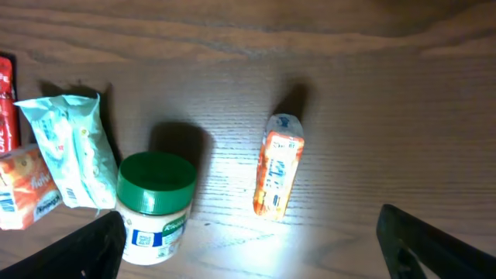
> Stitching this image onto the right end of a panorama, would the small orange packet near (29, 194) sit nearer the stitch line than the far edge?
Yes.
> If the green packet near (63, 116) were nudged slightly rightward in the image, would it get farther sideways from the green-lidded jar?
No.
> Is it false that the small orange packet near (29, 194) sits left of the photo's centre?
No.
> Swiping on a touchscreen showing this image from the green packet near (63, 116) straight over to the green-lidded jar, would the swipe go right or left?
Right.
